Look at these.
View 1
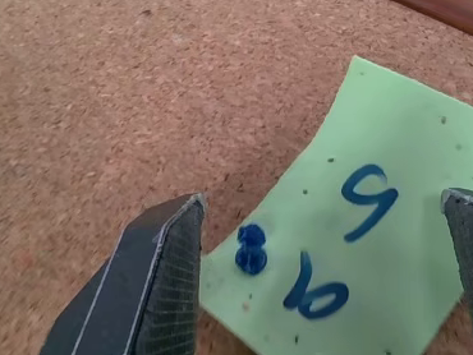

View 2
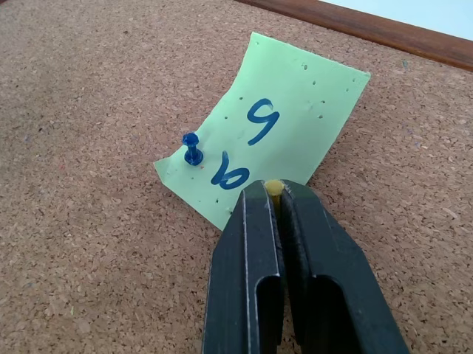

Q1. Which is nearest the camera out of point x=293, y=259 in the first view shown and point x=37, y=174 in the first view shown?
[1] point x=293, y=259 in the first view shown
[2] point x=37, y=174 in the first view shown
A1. 1

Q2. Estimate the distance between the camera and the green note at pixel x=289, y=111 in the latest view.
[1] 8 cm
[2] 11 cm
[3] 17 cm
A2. 2

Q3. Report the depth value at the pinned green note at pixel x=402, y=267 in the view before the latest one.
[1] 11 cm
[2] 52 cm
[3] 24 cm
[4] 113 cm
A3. 1

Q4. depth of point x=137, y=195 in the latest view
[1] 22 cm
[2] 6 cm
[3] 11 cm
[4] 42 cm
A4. 3

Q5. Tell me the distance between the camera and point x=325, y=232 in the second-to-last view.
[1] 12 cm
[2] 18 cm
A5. 1

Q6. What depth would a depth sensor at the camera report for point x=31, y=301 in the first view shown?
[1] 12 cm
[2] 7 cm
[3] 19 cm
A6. 1

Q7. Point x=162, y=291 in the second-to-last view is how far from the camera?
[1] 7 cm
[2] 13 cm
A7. 1

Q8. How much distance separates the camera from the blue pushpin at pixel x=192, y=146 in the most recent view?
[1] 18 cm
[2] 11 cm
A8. 2

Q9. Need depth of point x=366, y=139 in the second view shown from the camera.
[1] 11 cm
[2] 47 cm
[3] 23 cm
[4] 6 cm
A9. 1

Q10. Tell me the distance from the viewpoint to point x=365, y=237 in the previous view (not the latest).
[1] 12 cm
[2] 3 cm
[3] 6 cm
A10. 1

